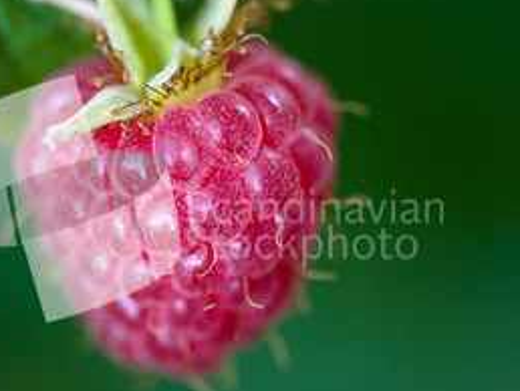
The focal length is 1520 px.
Query: please estimate depth for the raspberry at (186, 208)
Result: ~8.9 cm
Query: What width must the gripper clear to close on the raspberry at (186, 208)?
Result: ~2.0 cm
